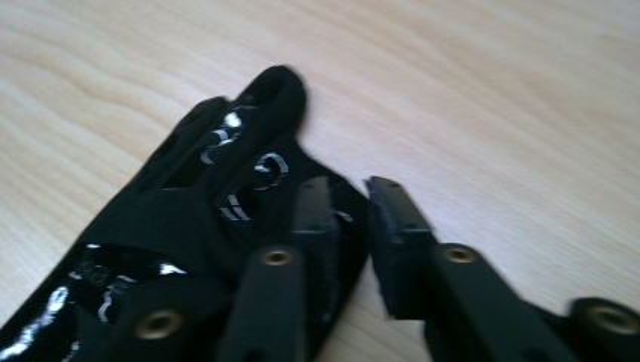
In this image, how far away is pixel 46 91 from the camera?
0.16m

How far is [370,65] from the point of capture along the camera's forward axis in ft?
0.55

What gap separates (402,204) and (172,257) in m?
0.07

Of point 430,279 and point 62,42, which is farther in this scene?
point 62,42

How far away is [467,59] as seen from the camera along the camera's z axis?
17.1cm

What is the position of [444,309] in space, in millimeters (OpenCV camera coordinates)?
(23, 24, 60)

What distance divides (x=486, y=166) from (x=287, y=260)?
114 millimetres

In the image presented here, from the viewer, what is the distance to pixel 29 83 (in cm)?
16.2

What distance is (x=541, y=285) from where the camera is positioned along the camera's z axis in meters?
0.12

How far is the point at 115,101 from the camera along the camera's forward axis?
15.8cm

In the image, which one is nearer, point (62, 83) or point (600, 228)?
point (600, 228)

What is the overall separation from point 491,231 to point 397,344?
0.193 ft

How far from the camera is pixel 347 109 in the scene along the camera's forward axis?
0.16 metres

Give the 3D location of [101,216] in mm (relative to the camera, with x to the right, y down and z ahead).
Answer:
(-69, 11, 104)

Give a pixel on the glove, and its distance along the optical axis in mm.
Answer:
[204,196], 104 mm

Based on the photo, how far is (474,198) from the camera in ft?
0.46

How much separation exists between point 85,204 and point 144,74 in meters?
0.07

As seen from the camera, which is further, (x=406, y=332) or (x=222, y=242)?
(x=406, y=332)
